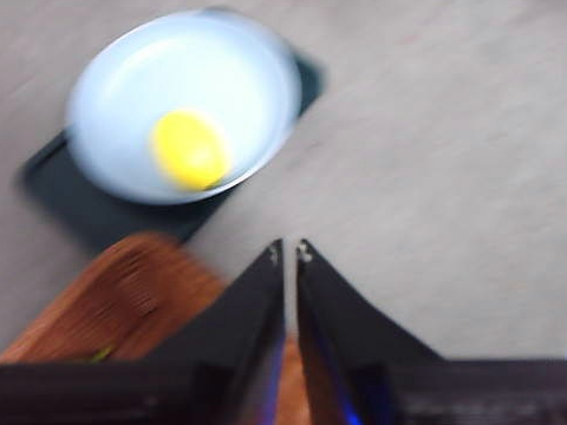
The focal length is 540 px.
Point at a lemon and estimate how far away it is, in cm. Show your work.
Position in the image: (191, 149)
Opposite edges: (158, 119), (220, 181)
Size in pixels = √((220 − 158)² + (181 − 119)²) = 88 px
Physical size ≈ 7.5 cm
Depth = focal length × physical size / size in pixels = 540 × 7.5 / 88 = 46.0 cm
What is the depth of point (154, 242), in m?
0.389
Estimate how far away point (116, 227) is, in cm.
46.3
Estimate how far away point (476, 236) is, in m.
0.447
